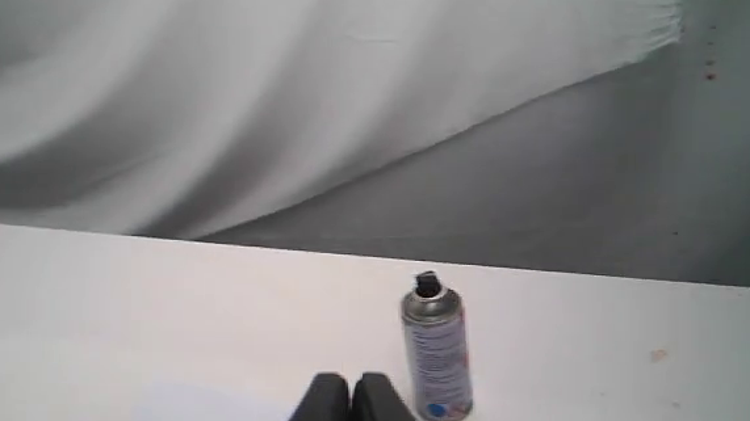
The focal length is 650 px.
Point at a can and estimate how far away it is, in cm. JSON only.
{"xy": [436, 353], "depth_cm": 59.7}
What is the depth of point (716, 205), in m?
0.984
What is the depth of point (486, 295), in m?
0.805
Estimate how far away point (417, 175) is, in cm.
111.6
